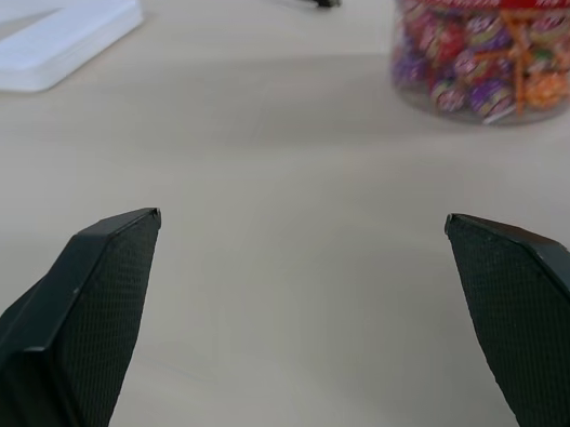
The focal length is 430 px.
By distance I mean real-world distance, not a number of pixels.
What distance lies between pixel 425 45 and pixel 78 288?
0.28 metres

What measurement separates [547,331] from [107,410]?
0.07 meters

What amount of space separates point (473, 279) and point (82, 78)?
41.0cm

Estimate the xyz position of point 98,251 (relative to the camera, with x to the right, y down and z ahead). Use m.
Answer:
(-0.031, 0.006, 0.070)

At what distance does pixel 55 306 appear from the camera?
0.198 feet

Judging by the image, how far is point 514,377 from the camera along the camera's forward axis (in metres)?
0.08

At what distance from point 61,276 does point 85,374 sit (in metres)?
0.01

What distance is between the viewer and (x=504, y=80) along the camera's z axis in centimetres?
26.7

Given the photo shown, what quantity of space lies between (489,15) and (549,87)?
65 mm

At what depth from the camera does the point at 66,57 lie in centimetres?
37.9

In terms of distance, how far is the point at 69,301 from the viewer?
0.06 meters

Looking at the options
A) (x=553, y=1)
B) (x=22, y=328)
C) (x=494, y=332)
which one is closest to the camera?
(x=22, y=328)

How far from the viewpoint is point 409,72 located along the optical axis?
30.1 centimetres

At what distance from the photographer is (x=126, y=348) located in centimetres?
7.9

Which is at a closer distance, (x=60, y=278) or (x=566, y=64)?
(x=60, y=278)

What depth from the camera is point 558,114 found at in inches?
11.26

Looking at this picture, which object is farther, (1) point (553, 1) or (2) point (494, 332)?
(1) point (553, 1)

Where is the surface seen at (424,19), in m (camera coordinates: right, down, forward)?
(0.089, -0.124, 0.268)

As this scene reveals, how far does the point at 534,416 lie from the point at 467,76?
247 mm

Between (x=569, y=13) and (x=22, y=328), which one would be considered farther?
(x=569, y=13)

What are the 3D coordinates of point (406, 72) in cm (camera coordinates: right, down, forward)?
(8.6, -10.1, 30.3)

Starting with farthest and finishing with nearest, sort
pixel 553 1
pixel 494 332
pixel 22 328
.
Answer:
pixel 553 1 > pixel 494 332 > pixel 22 328

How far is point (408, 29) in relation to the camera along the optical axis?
283mm
